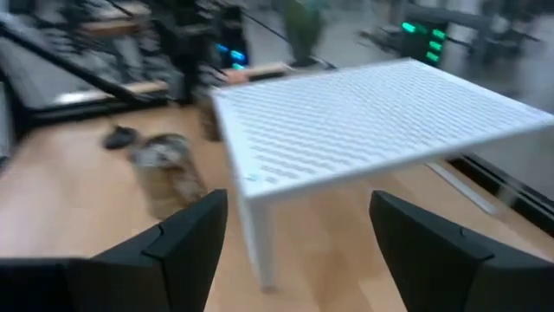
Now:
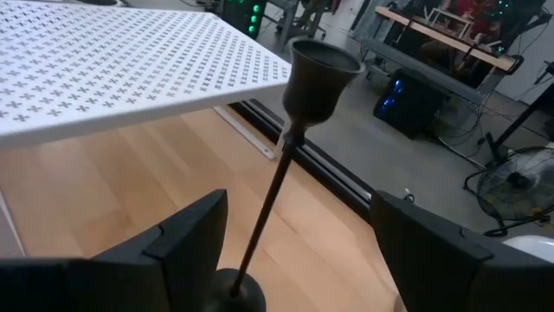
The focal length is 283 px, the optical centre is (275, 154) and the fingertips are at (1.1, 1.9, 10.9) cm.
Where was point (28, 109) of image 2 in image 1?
[274, 172]
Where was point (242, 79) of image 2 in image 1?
[467, 129]
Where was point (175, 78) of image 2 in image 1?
[391, 134]
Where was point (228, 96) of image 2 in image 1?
[457, 149]
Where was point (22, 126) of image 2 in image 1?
[273, 186]
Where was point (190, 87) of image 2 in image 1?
[410, 142]
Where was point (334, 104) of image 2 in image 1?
out of view
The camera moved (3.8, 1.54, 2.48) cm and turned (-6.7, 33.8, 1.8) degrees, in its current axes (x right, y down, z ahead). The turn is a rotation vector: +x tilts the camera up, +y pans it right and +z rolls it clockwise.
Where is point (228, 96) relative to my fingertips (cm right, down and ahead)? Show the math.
Match in image 1: (457, 149)
Lens distortion: small
Corrected for the turn = (457, 149) rotated by (6.7, -33.8, -1.8) degrees = (270, 116)
Shift in x = 270 − 228 = 42 px
Pixels from centre = 270 − 275 = -5 px
Depth = (focal length × move right − pixels from centre × move ahead) ÷ shift = (283 × 3.8 − (-5) × 2.48) ÷ 42 = (1075.4 − (-12.4)) ÷ 42 = 1087.8 ÷ 42 = 25.9 cm
Right of the camera = (x − centre x) × depth ÷ focal length = (228 − 275) × 25.9 ÷ 283 = -4.3 cm
Down from the camera = (y − centre y) × depth ÷ focal length = (96 − 154) × 25.9 ÷ 283 = -5.3 cm
From the fingertips = (right, down, depth) − fingertips = (-4.3, -5.3, 25.9) − (1.1, 1.9, 10.9) = (-5.4, -7.2, 15.0) cm
Is that point where the fingertips would close? no
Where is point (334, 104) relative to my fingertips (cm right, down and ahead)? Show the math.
Match in image 1: out of view, so can't triangulate
Estimated depth ≈ 12.1 cm
Right of the camera = (x − centre x) × depth ÷ focal length = (334 − 275) × 12.1 ÷ 283 = 2.5 cm
Down from the camera = (y − centre y) × depth ÷ focal length = (104 − 154) × 12.1 ÷ 283 = -2.1 cm
From the fingertips = (right, down, depth) − fingertips = (2.5, -2.1, 12.1) − (1.1, 1.9, 10.9) = (1.4, -4.0, 1.2) cm
Is that point where the fingertips would close? no
